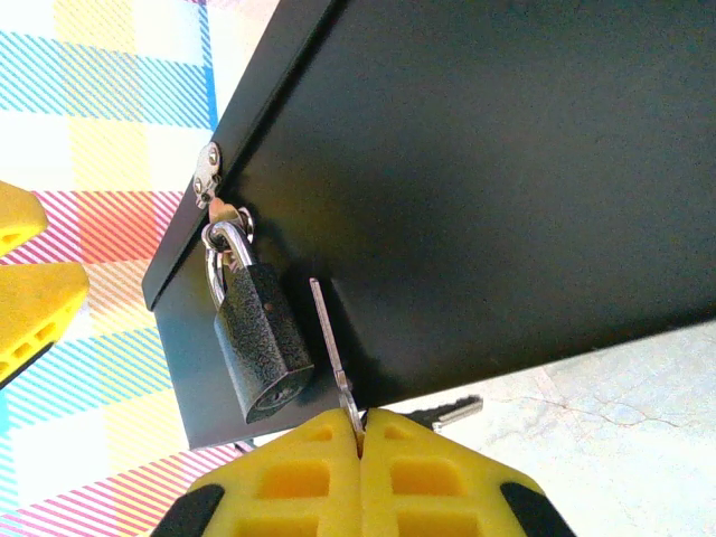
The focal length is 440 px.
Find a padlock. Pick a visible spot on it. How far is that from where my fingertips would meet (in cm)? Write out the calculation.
Where the fingertips would meet: pixel (359, 435), depth ≈ 9.3 cm
Padlock: pixel (270, 364), depth ≈ 9.6 cm
Forward = object depth − fingertip depth = 9.6 − 9.3 = 0.3 cm
Right of the fingertips ≈ -2.0 cm
Down from the fingertips ≈ -1.4 cm
Total distance = √(forward² + right² + down²) = √(0.3² + (-2.0)² + (-1.4)²) = 2.5 cm
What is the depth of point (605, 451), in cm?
22.4
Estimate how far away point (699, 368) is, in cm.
18.9
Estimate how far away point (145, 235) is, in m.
0.563
